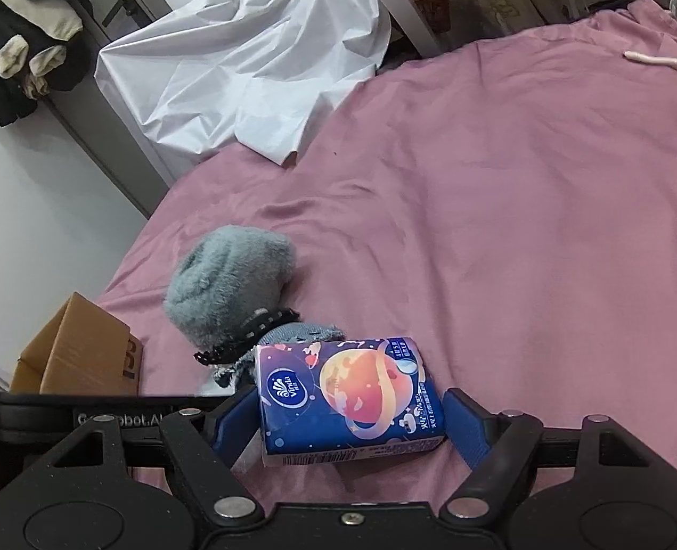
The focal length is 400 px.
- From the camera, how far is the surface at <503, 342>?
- 17.1 cm
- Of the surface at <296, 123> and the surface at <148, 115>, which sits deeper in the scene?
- the surface at <148, 115>
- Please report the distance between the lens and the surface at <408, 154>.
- 31.9 cm
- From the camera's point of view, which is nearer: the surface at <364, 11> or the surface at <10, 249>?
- the surface at <364, 11>
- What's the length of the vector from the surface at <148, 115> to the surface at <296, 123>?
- 39.0 cm
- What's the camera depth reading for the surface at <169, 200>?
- 65.1 cm
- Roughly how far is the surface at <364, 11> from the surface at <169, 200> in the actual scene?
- 46.3 cm
